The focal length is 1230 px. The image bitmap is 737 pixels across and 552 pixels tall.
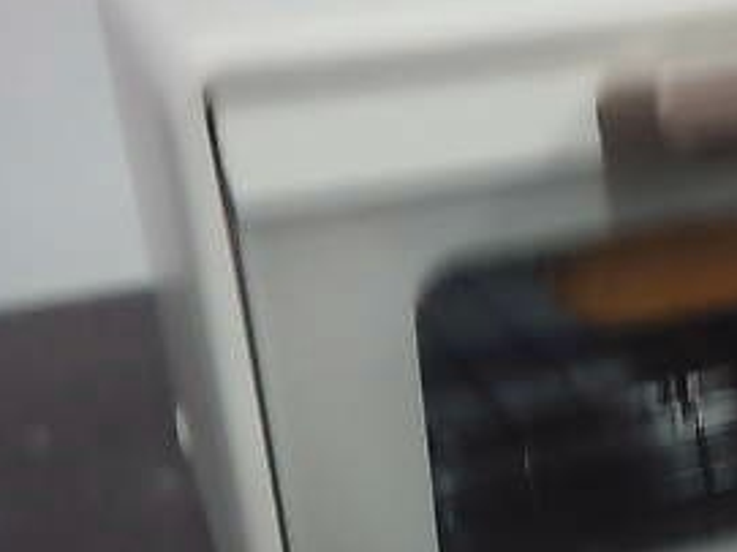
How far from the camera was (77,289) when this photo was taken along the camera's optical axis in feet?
2.52

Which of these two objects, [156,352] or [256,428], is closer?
[256,428]

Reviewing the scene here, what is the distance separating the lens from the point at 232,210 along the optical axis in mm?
231

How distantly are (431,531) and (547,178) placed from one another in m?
0.08

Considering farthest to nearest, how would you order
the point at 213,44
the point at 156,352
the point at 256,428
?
the point at 156,352
the point at 256,428
the point at 213,44

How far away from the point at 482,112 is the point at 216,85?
0.05 metres

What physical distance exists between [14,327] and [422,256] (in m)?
0.51

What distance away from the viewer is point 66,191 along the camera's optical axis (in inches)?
29.41

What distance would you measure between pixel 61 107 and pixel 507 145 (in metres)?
0.53

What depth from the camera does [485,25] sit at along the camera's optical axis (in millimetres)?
234

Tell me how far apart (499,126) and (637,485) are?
0.314 feet

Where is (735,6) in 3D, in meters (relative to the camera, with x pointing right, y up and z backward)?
(0.072, 0.053, -0.241)

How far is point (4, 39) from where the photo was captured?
715mm

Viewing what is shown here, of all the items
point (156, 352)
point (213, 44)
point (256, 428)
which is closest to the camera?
point (213, 44)

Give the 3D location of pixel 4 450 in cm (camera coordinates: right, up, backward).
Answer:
(-15.6, -7.7, -56.4)

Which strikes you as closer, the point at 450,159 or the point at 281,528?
the point at 450,159

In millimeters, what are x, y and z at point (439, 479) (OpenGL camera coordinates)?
(15, -44, -264)

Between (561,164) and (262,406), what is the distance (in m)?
0.08

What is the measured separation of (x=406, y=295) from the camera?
0.25 m

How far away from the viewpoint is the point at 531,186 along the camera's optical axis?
24.5 cm

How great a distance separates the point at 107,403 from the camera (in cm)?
60.0

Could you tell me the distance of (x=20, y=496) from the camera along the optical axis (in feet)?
1.71
